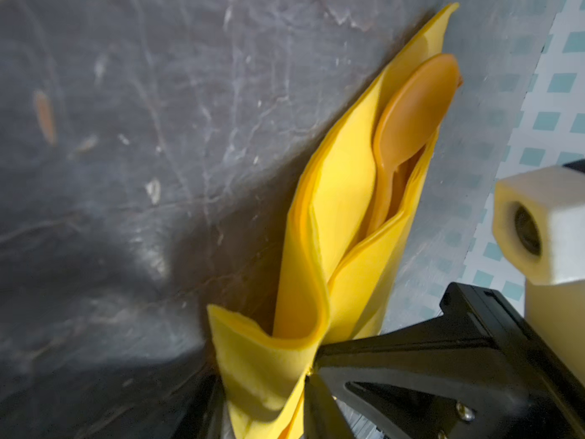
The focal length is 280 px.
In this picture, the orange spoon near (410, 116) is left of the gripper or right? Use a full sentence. Aligning the TCP with the orange spoon near (410, 116) requires a shift to the right.
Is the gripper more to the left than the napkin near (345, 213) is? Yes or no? yes
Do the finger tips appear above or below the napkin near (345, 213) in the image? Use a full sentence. In the image, the finger tips are below the napkin near (345, 213).
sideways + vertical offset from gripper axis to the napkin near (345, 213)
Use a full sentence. The alignment correction needed for the napkin near (345, 213) in the gripper frame is 3.8 cm right and 3.8 cm up.
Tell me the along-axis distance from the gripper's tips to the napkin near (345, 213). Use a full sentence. Along the gripper's pointing direction, the napkin near (345, 213) lies ahead of the fingertips by 5.1 cm.
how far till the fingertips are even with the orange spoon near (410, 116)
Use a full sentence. In the gripper's forward direction, the gap from the tips to the orange spoon near (410, 116) measures 6.5 cm.
